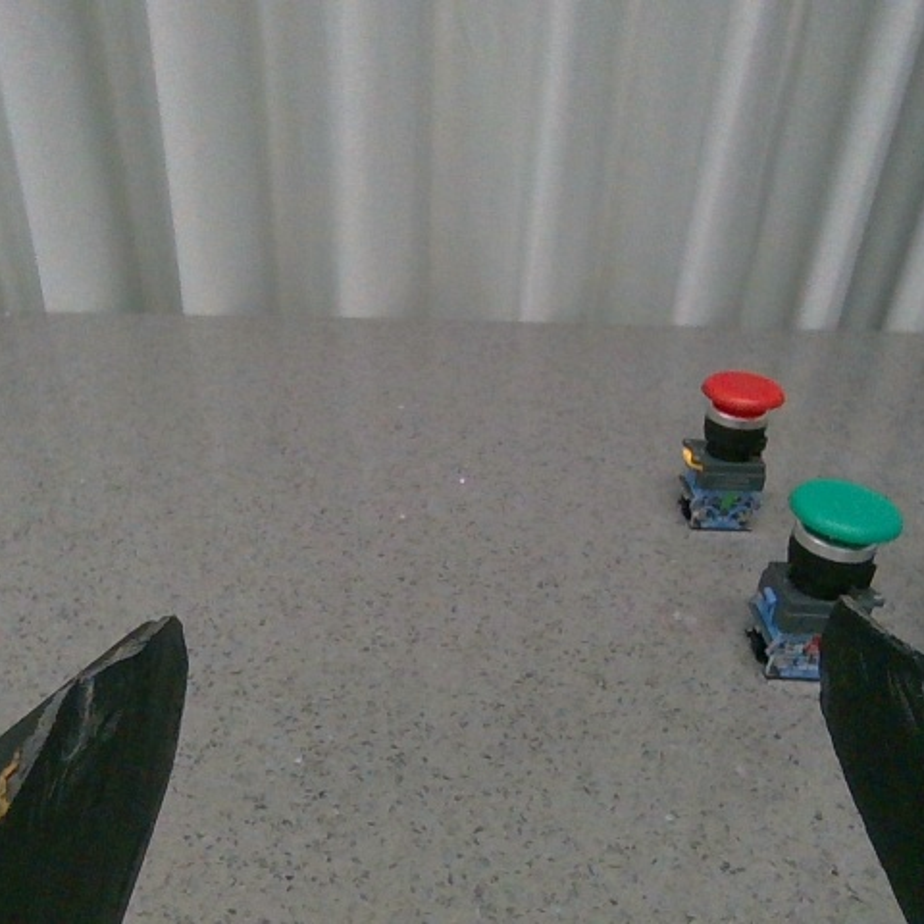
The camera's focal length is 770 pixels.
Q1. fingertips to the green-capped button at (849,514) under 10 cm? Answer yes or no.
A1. No.

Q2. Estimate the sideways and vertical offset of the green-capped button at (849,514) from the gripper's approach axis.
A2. 14.9 cm right / 8.7 cm down.

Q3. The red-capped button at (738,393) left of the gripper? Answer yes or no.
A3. No.

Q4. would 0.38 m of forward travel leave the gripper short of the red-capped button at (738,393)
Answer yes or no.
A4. No.

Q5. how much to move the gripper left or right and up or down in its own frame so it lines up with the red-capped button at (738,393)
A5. 14.1 cm right / 8.2 cm down.

